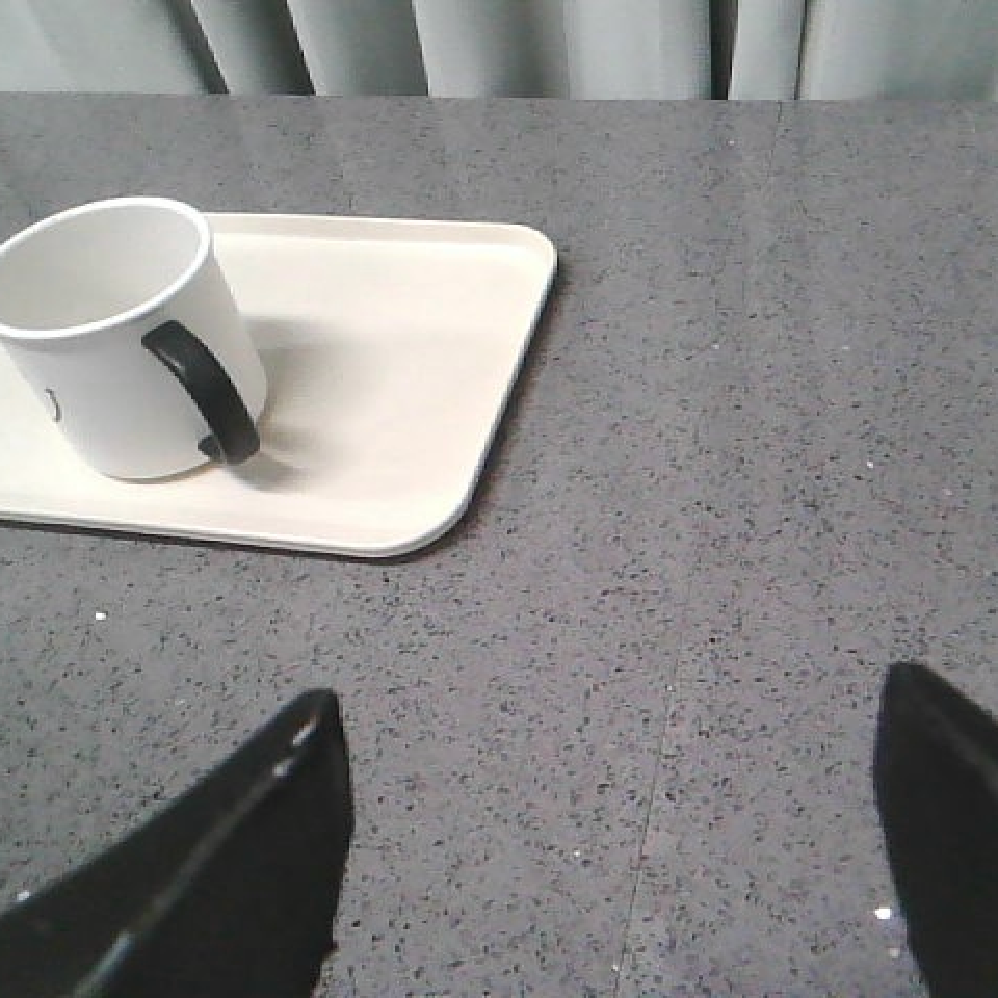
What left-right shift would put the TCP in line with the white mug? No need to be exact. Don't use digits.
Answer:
Twenty-three centimetres left.
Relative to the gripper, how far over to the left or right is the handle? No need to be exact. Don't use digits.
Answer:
Fifteen centimetres left.
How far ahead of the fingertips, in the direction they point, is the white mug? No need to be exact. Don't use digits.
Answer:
Thirty-four centimetres.
